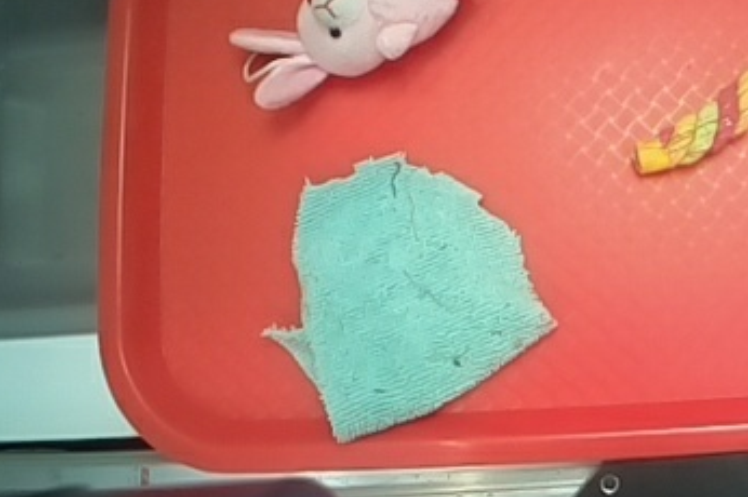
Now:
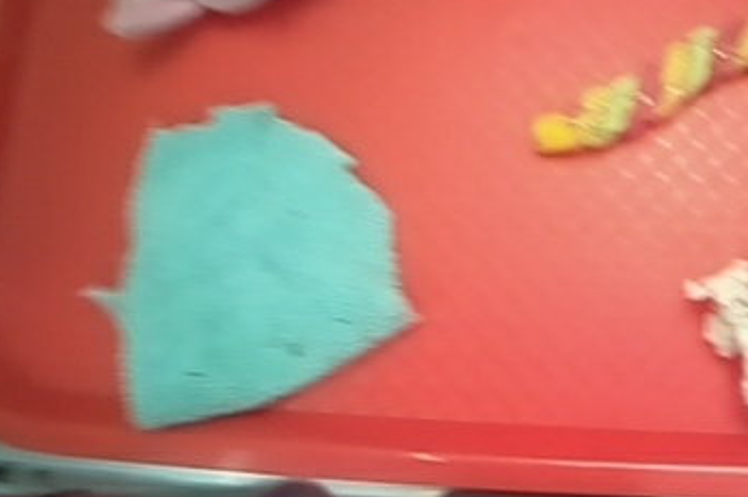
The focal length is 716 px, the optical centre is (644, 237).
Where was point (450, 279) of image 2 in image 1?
[578, 289]
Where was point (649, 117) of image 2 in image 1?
[730, 136]
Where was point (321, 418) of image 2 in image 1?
[483, 417]
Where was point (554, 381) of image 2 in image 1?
[675, 364]
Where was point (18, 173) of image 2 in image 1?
[174, 237]
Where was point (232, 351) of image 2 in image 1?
[401, 369]
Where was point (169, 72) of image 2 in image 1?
[305, 134]
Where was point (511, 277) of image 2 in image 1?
[628, 282]
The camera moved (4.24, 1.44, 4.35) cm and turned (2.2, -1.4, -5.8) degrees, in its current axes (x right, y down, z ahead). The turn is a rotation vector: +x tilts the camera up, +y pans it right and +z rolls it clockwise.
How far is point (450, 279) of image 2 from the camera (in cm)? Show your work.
In image 1: (578, 289)
Lens distortion: small
With the camera's turn undone = (578, 289) rotated by (-2.2, 1.4, 5.8) degrees = (589, 310)
Disparity in x = 589 − 450 = 139 px
Pixels from centre = 589 − 644 = -55 px
Depth = (focal length × move right − pixels from centre × move ahead) / disparity = (716 × 4.24 − (-55) × 4.35) / 139 = (3035.84 − (-239.25)) / 139 = 3275.09 / 139 = 23.6 cm
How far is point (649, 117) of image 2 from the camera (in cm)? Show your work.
In image 1: (730, 136)
Lens distortion: small
With the camera's turn undone = (730, 136) rotated by (-2.2, 1.4, 5.8) degrees = (756, 174)
Disparity in x = 756 − 649 = 107 px
Pixels from centre = 756 − 644 = 112 px
Depth = (focal length × move right − pixels from centre × move ahead) / disparity = (716 × 4.24 − 112 × 4.35) / 107 = (3035.84 − 487.2) / 107 = 2548.64 / 107 = 23.8 cm
